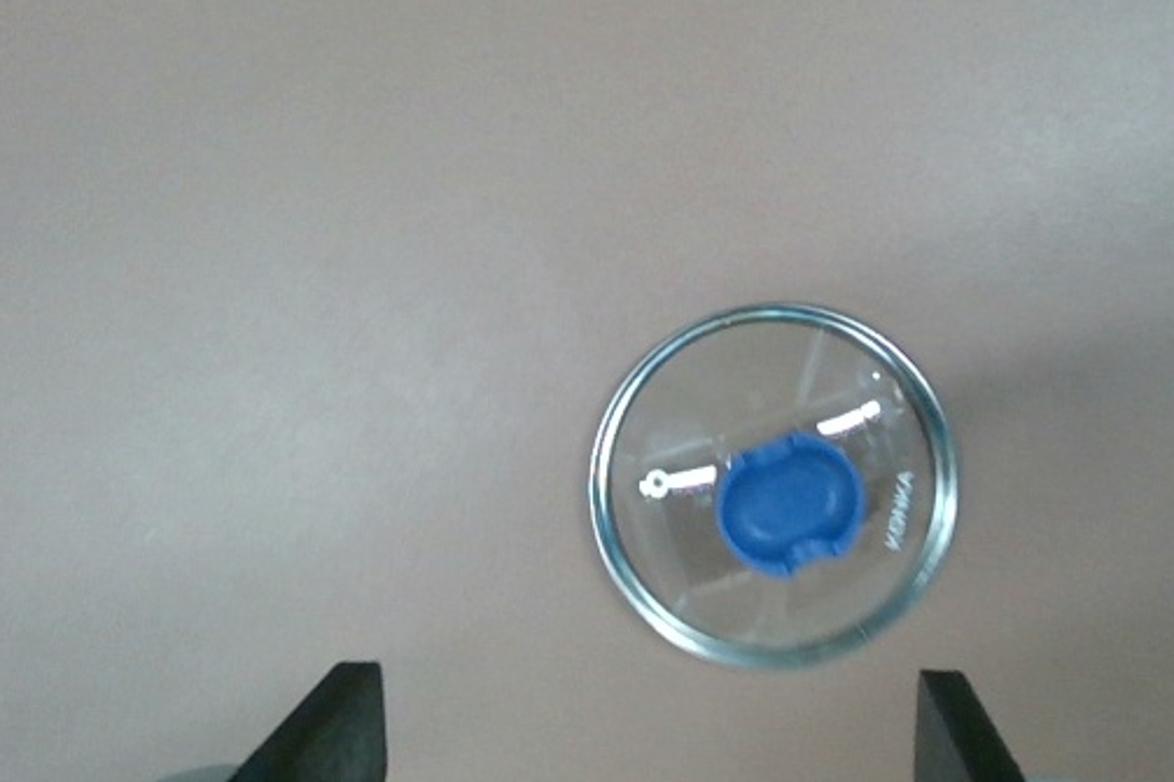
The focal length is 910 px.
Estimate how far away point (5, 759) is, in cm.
42.2
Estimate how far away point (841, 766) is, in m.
0.44
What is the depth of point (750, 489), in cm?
38.4
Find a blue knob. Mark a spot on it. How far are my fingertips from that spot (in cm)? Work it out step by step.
Where the fingertips would meet: at (653, 723), depth ≈ 16.4 cm
Blue knob: at (792, 500), depth ≈ 38.2 cm
Ahead = object depth − fingertip depth = 38.2 − 16.4 = 21.8 cm
Right of the fingertips ≈ 4.5 cm
Down from the fingertips ≈ -1.2 cm
Distance = √(ahead² + right² + down²) = √(21.8² + 4.5² + (-1.2)²) = 22.3 cm
